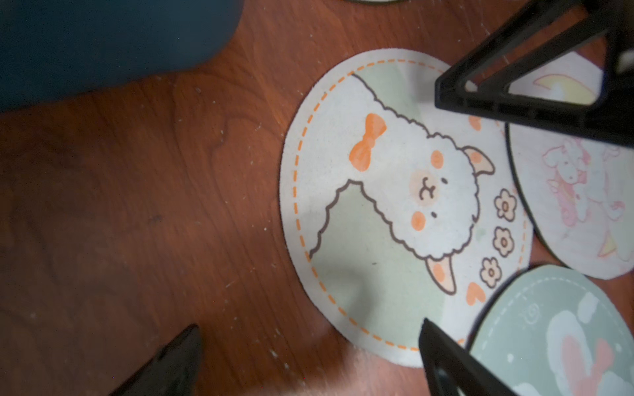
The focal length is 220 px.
- which way from the gripper is the orange bow in the image, left or right?
- right
- Which sideways direction should the gripper take to line up with the bunny coaster at column 408, row 230?
- right
- In the wrist camera image, which vertical direction is the orange bow from the bunny coaster at column 408, row 230? Reply with down or up.
- up
